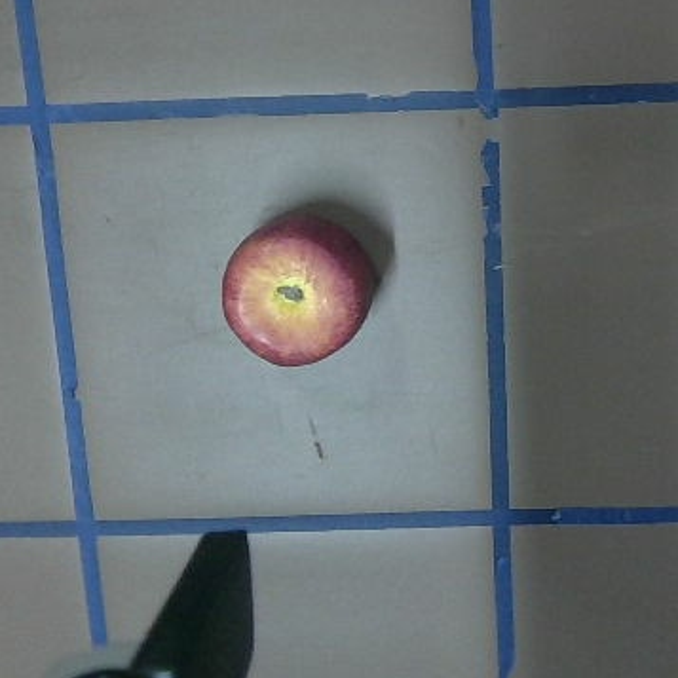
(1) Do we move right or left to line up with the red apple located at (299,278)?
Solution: The red apple located at (299,278)? left.
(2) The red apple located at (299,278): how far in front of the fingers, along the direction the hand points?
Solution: Approx. 10.2 inches.
